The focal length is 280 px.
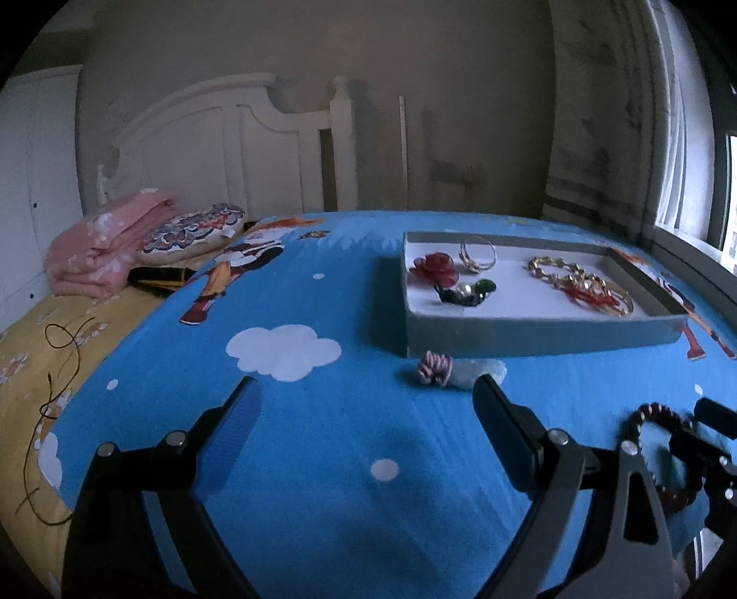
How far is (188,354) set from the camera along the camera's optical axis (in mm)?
190

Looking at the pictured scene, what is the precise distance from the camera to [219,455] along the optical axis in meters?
0.07

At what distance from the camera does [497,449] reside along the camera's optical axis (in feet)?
0.28

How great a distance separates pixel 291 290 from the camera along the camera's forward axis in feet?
0.90

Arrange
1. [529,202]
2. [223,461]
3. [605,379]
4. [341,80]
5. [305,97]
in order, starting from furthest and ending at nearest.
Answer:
[529,202] → [305,97] → [341,80] → [605,379] → [223,461]

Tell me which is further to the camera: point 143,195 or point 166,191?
point 166,191

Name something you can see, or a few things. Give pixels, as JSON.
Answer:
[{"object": "thin dark cord", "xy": [51, 396]}]

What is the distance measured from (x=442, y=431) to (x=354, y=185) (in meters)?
0.93

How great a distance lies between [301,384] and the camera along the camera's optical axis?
0.17 metres

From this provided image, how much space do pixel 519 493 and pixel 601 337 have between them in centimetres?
13.5

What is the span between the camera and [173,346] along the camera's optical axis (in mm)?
199

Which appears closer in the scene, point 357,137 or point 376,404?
point 376,404

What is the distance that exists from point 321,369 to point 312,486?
0.264 feet

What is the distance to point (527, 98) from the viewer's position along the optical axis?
2.292 feet

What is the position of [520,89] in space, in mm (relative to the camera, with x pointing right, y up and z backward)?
(546, 764, -686)

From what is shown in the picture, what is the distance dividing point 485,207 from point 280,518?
3.491 ft

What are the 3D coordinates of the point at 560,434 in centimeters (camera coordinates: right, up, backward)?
(5.9, -4.0, -6.5)

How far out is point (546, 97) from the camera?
0.68 meters
